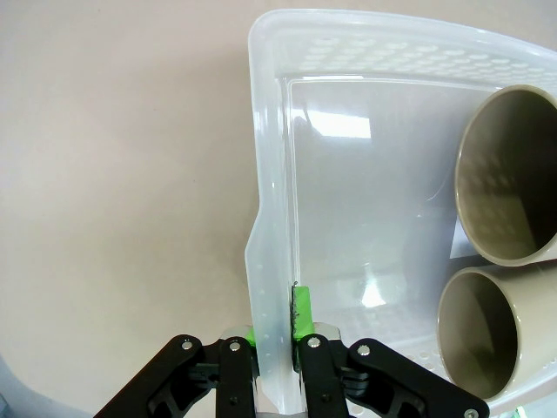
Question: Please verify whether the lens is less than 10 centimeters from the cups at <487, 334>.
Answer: no

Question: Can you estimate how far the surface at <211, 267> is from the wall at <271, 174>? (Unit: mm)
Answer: They're about 138 millimeters apart.

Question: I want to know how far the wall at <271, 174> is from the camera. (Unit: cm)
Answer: That's 10.2 centimeters.

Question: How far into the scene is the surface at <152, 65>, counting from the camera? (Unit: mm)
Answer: Depth: 176 millimeters.

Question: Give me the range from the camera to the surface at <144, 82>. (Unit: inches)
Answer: Roughly 7.1 inches from the viewpoint.

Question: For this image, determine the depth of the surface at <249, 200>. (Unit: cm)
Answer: Looks like 20.3 centimeters.

